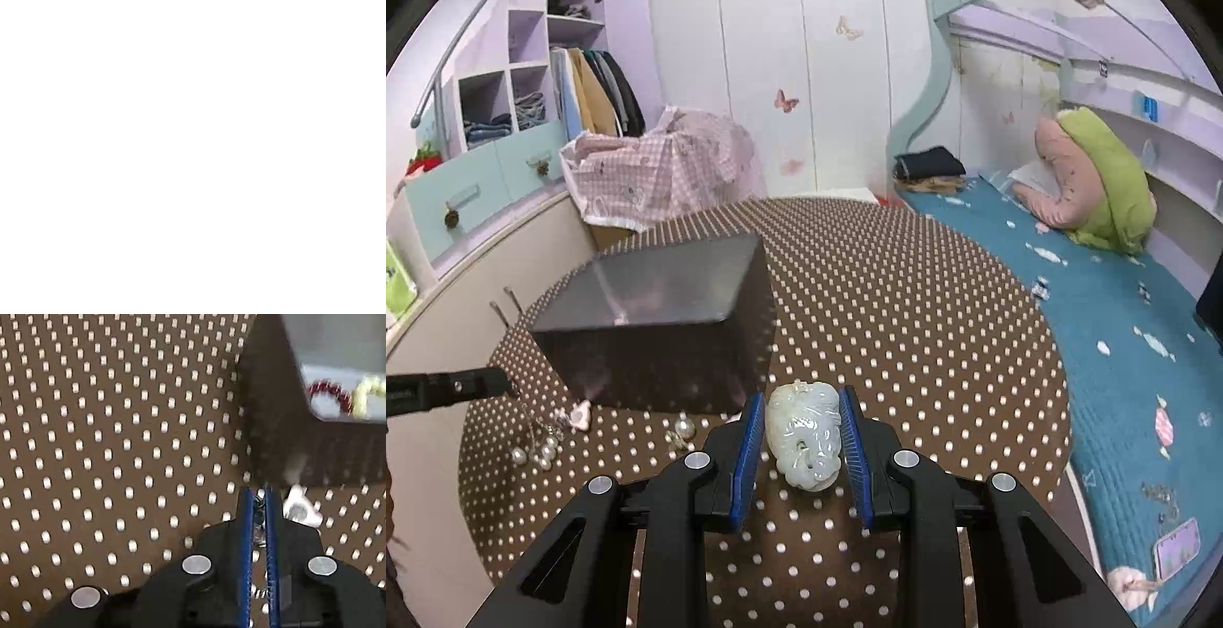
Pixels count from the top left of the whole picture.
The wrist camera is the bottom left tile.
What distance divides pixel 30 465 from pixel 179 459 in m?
0.081

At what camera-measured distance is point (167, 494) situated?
0.595ft

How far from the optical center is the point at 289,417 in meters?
0.153

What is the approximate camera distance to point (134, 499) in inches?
6.96

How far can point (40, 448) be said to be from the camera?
0.179m

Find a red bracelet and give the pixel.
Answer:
(327, 390)

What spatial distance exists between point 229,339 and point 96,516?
0.155m

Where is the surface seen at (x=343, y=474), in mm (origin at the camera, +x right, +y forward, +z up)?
(81, 183, -4)

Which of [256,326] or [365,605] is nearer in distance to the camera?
[365,605]

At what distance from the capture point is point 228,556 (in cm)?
9.2

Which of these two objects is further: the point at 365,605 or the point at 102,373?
the point at 102,373

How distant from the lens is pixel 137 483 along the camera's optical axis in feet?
0.594

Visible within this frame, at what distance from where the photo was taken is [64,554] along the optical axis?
0.158 metres

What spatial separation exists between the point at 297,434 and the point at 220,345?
11.7cm

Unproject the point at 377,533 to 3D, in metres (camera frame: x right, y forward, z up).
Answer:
(0.106, 0.189, -0.041)

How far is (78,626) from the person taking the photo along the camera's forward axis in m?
0.069

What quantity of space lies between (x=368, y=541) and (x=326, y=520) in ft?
0.099

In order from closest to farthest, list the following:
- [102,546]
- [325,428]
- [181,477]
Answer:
[325,428], [102,546], [181,477]

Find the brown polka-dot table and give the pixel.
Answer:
(76, 395)

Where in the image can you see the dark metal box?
(353,366)
